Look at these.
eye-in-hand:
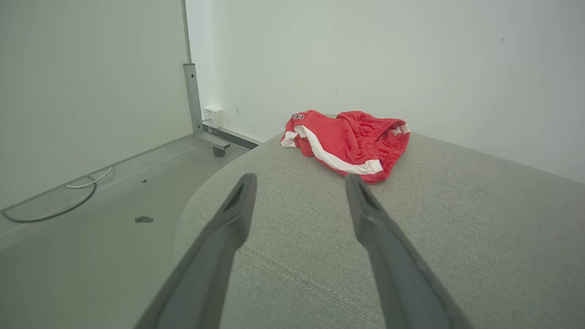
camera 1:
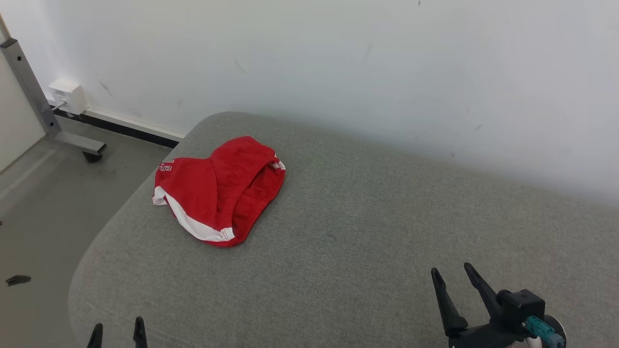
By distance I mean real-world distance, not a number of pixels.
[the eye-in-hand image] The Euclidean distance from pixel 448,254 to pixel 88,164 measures 38.8 inches.
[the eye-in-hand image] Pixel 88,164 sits 27.8 inches from the camera.
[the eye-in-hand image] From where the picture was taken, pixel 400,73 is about 25.7 inches away.
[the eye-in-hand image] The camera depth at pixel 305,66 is 30.7 inches.
